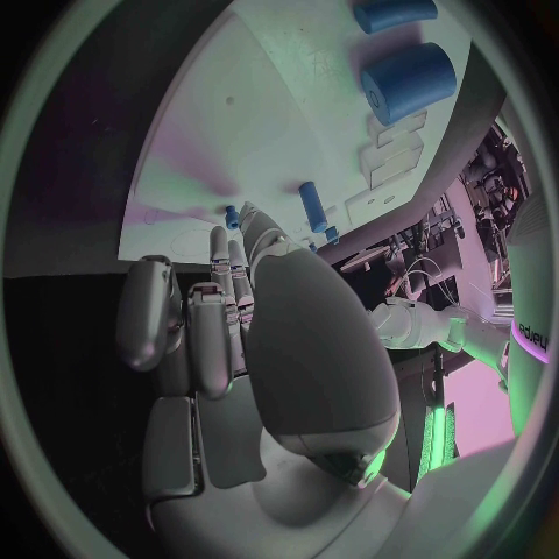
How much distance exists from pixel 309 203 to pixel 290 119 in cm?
6.1

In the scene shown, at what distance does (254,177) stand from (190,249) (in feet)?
0.42

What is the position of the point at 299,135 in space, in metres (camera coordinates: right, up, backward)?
(0.019, 0.090, -0.102)

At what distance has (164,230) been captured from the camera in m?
0.14

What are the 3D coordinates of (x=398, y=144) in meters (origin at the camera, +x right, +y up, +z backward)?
(0.122, 0.106, -0.103)

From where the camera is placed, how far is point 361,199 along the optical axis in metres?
0.20

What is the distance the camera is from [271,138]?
99mm

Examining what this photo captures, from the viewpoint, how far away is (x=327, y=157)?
5.08 inches

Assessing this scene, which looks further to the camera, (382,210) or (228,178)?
(382,210)

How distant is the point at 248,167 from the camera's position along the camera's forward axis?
0.12 meters

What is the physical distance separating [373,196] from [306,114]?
0.17 meters

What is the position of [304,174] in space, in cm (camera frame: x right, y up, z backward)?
(3.0, 8.6, -14.4)

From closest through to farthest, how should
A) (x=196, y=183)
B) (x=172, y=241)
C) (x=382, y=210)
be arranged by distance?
(x=196, y=183)
(x=172, y=241)
(x=382, y=210)

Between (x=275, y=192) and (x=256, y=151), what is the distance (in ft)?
0.17

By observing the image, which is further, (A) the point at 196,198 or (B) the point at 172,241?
(B) the point at 172,241

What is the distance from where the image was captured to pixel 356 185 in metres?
0.18

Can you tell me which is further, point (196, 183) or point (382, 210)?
point (382, 210)

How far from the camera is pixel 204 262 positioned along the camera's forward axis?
25.3 cm

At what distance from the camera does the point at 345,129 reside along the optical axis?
0.10 meters

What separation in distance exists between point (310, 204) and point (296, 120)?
0.06 metres

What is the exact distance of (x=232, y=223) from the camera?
0.13 metres

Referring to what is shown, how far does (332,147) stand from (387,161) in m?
0.06

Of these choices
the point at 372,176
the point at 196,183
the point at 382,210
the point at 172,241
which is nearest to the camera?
the point at 196,183
